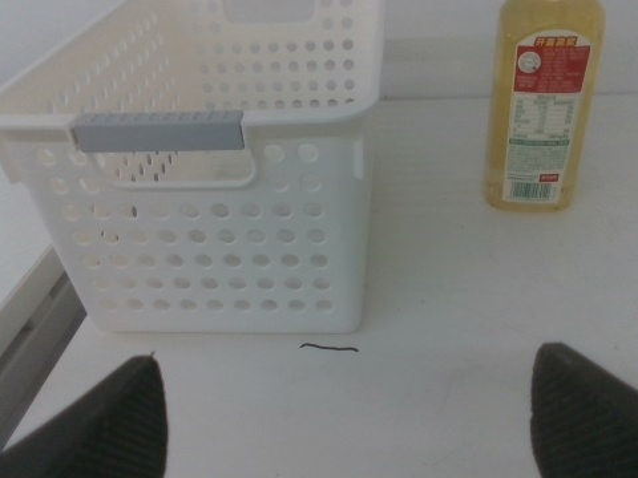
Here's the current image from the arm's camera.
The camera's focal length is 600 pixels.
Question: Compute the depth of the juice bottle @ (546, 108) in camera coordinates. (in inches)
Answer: 14.5 inches

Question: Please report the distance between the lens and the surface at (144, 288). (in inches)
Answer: 12.8 inches

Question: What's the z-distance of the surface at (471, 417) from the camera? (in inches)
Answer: 11.3 inches

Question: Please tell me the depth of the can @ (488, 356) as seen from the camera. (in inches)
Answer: not visible

